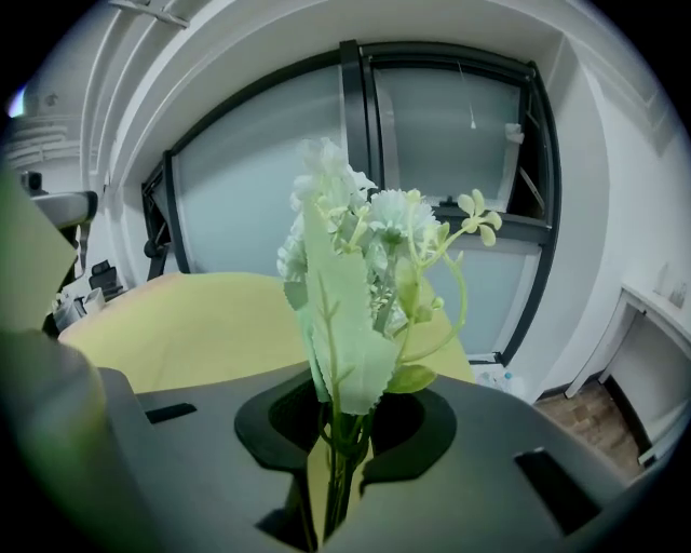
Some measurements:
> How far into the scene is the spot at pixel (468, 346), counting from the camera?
32.1 inches
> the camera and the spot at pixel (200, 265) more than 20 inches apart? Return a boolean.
true
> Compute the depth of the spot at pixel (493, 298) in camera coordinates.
26.1 inches
